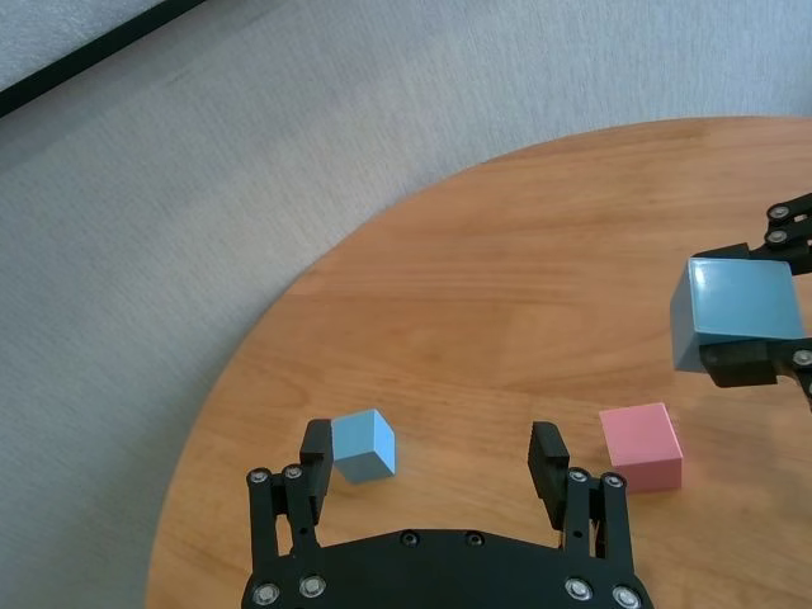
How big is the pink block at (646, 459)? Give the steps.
Real size: about 4.1 cm
Edge pixels: (634, 406), (654, 490)
Size in pixels = sqrt((654 - 634)^2 + (490 - 406)^2) = 86 px
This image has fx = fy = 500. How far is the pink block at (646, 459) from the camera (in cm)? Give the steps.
Distance = focal length * real size / size in pixels = 500 * 4.1 / 86 = 23.8 cm
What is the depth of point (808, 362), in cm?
14.3
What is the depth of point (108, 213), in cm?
39.4
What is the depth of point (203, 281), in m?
0.459
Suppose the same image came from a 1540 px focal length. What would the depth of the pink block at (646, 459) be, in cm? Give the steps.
Distance = focal length * real size / size in pixels = 1540 * 4.1 / 86 = 73.4 cm
